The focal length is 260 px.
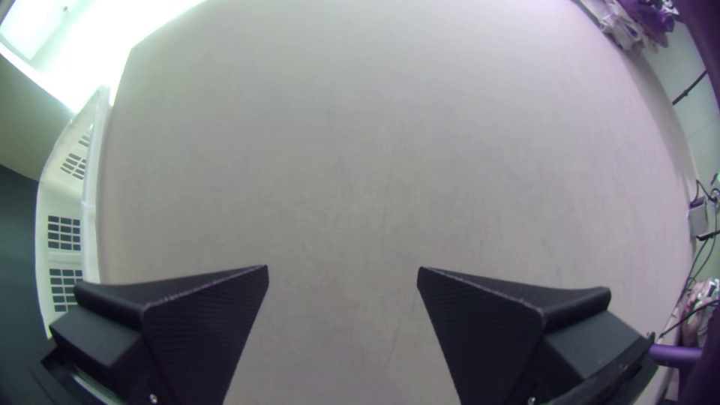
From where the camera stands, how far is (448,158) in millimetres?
183

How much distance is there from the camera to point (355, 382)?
6.00 inches

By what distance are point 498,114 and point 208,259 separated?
0.274m

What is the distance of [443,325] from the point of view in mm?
84

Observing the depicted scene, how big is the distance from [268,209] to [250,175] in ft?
0.111

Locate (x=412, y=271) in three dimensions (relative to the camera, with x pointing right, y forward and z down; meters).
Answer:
(0.048, 0.167, 0.044)

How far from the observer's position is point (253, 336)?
16.6 centimetres

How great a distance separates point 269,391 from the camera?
0.509ft

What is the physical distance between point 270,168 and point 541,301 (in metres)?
0.189

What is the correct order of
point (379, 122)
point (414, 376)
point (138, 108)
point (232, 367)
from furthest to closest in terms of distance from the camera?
point (138, 108), point (379, 122), point (414, 376), point (232, 367)

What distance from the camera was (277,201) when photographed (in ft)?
0.617

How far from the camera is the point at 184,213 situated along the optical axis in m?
0.195

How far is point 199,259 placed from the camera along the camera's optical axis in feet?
0.604

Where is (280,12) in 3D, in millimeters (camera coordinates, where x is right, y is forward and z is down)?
(-75, 246, -240)

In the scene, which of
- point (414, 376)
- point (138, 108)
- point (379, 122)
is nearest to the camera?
point (414, 376)

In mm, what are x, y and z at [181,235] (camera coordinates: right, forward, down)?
(-138, 191, 24)

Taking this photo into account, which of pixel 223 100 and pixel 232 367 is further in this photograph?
pixel 223 100

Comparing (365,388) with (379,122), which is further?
(379,122)

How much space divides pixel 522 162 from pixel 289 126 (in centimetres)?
19.8

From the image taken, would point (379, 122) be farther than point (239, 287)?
Yes

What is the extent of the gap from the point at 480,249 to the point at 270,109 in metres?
0.203

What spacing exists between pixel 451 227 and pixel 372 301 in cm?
7.6

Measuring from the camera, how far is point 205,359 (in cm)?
5.9
